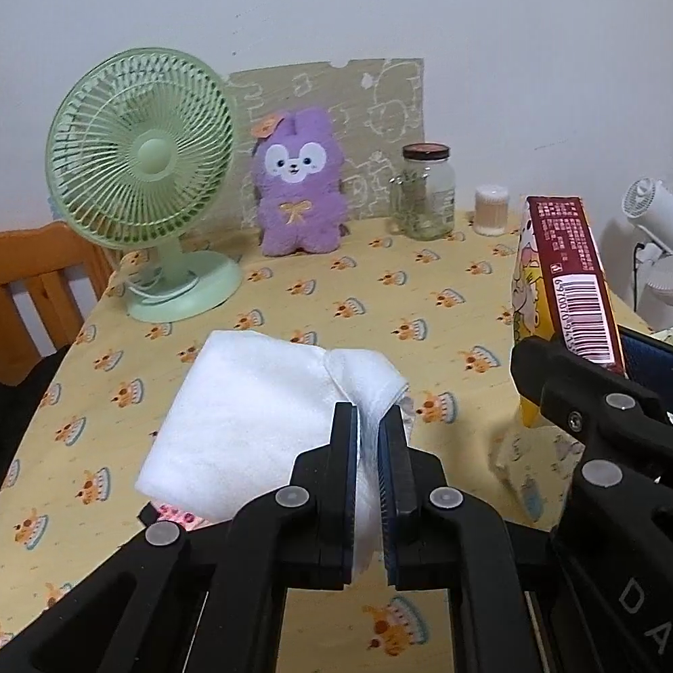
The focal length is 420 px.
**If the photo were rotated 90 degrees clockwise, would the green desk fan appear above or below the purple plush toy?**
above

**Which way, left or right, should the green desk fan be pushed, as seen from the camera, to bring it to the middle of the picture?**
right

